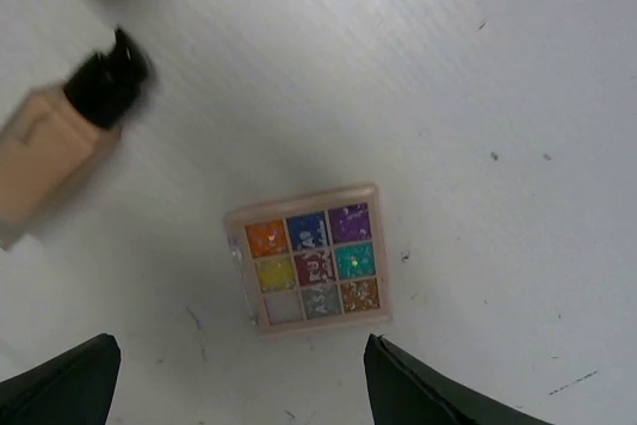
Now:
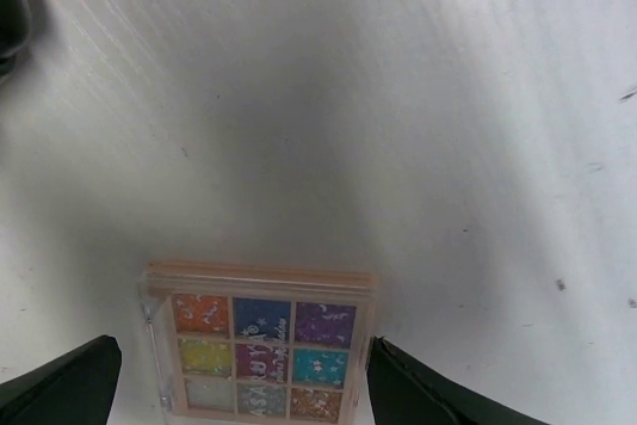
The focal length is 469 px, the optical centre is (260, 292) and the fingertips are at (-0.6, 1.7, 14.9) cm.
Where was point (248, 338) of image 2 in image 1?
[302, 250]
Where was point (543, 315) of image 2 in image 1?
[493, 183]
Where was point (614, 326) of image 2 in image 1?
[541, 177]
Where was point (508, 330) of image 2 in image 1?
[474, 200]
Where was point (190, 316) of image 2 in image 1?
[260, 243]
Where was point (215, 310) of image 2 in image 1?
[276, 233]
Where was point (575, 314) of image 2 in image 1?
[513, 176]
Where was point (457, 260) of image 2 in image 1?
[422, 156]
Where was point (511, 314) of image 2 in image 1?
[471, 188]
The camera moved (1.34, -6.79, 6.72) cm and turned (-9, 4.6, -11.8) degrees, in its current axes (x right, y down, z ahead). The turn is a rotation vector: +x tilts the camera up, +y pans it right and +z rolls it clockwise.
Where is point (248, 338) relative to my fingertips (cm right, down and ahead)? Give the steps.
Same point in image 1: (302, 250)
Lens distortion: small
With the camera's turn undone = (302, 250) rotated by (9, -4.6, 11.8) degrees = (281, 181)
Disparity in y = 181 − 338 = -157 px
Pixels from centre = 181 − 292 = -111 px
Depth = (focal length × move down − pixels from centre × move ahead) / disparity = (469 × (-6.79) − (-111) × 6.72) / (-157) = (-3184.51 − (-745.92)) / (-157) = -2438.59 / (-157) = 15.5 cm
Right of the camera = (x − centre x) × depth / focal length = (248 − 260) × 15.5 / 469 = -0.4 cm
Down from the camera = (y − centre y) × depth / focal length = (338 − 292) × 15.5 / 469 = 1.5 cm
Offset = (right, down, depth) − fingertips = (-0.4, 1.5, 15.5) − (-0.6, 1.7, 14.9) = (0.2, -0.2, 0.6) cm
Between the fingers? yes
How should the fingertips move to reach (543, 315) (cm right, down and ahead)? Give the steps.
Same point in image 1: (493, 183)
Lens distortion: small
With the camera's turn undone = (493, 183) rotated by (9, -4.6, 11.8) degrees = (481, 156)
Disparity in y = 156 − 315 = -159 px
Pixels from centre = 156 − 292 = -136 px
Depth = (focal length × move down − pixels from centre × move ahead) / disparity = (469 × (-6.79) − (-136) × 6.72) / (-159) = (-3184.51 − (-913.92)) / (-159) = -2270.59 / (-159) = 14.3 cm
Right of the camera = (x − centre x) × depth / focal length = (543 − 260) × 14.3 / 469 = 8.6 cm
Down from the camera = (y − centre y) × depth / focal length = (315 − 292) × 14.3 / 469 = 0.7 cm
Offset = (right, down, depth) − fingertips = (8.6, 0.7, 14.3) − (-0.6, 1.7, 14.9) = (9.2, -1.0, -0.6) cm
Between the fingers? no
